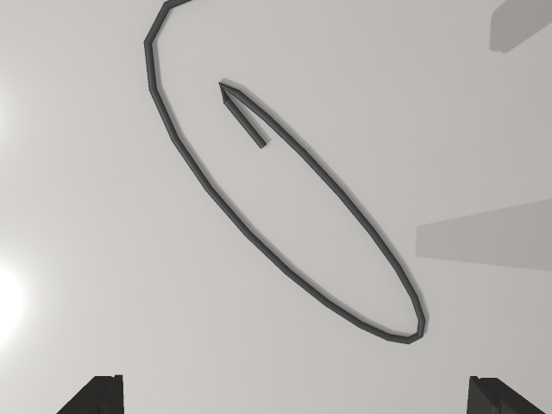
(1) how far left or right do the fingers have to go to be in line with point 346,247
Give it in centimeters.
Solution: 3.6 centimeters right.
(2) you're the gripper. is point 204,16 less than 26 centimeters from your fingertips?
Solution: Yes.
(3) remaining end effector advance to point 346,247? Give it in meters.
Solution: 0.149 meters.
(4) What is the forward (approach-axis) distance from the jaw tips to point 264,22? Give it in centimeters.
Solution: 14.3 centimeters.
